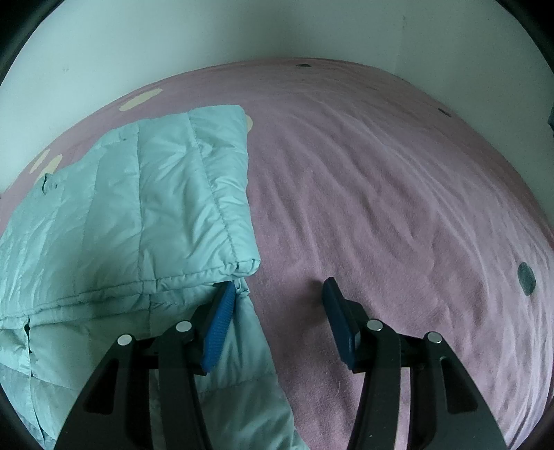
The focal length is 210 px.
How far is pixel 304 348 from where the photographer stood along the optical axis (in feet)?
0.31

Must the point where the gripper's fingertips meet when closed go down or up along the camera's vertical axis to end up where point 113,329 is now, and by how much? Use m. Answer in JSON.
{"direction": "down", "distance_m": 0.023}

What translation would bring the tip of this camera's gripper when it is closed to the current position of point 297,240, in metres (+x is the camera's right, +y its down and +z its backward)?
(0.011, -0.030, -0.002)

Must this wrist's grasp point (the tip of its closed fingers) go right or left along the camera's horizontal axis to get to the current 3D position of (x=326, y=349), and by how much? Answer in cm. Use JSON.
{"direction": "right", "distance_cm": 2.3}

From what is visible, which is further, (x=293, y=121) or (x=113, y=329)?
(x=293, y=121)

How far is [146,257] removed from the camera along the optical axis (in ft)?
0.31

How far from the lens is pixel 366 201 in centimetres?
14.9

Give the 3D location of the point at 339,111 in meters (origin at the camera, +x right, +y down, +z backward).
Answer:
(0.079, -0.154, -0.235)

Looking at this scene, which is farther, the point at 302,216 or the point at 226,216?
the point at 302,216

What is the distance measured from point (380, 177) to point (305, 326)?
136 mm

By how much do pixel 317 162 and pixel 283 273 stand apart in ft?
0.34

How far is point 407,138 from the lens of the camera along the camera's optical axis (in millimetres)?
208

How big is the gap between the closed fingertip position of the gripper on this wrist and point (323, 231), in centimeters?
4.6

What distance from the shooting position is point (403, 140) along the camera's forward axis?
0.673 feet

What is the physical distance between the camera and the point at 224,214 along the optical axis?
0.11 meters

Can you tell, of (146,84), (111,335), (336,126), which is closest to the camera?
(111,335)

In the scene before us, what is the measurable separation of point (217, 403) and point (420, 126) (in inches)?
14.96

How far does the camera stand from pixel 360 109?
0.25 m

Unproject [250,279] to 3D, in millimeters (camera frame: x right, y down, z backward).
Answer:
(-16, 28, -118)

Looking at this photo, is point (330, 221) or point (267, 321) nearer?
point (267, 321)

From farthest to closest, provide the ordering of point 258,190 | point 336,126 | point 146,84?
point 146,84 > point 336,126 > point 258,190

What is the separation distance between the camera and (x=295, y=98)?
0.844 ft

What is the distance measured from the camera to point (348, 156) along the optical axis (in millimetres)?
179

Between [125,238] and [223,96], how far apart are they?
26.4 cm

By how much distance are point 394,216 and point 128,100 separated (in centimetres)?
54.6

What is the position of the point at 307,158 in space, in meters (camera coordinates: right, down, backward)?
(0.025, -0.063, -0.176)

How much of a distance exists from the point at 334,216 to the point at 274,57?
555 millimetres
